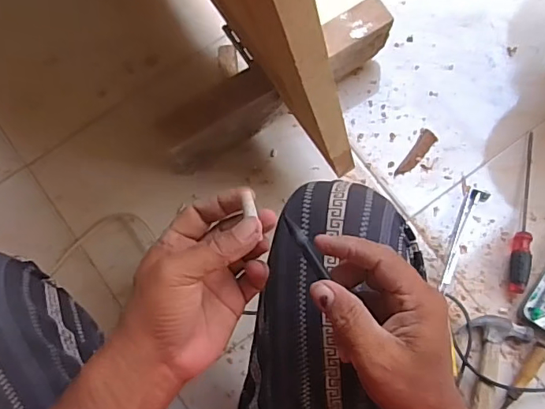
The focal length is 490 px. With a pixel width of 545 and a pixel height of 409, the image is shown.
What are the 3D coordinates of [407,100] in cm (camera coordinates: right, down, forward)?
(25.5, -18.9, 93.3)

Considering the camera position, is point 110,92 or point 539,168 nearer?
point 539,168

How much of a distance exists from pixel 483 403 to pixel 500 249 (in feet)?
0.89

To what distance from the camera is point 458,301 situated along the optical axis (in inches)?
31.03

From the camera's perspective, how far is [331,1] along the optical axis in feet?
3.34

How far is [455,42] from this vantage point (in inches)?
37.83

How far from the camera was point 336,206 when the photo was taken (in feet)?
1.44

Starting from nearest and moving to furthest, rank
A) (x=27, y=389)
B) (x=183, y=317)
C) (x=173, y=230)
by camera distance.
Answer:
(x=183, y=317), (x=173, y=230), (x=27, y=389)

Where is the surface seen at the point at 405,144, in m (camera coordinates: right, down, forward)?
(0.247, -0.106, 0.902)

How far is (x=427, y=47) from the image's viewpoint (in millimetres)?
965

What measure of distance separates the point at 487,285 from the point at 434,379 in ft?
1.85

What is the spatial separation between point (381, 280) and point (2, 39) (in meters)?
0.98

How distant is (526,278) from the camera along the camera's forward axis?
775mm

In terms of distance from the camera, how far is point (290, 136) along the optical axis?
92.8cm

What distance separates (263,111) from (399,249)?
483mm

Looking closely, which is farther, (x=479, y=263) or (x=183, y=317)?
(x=479, y=263)

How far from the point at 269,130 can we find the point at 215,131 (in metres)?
0.14

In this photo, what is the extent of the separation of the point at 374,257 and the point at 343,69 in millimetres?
632

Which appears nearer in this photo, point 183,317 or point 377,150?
point 183,317

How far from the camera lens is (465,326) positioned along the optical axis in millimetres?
768

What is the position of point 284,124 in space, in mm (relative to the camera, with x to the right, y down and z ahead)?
(25, -142, 930)

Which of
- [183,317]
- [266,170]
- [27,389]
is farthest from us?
[266,170]

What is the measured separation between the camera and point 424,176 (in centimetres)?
88.2
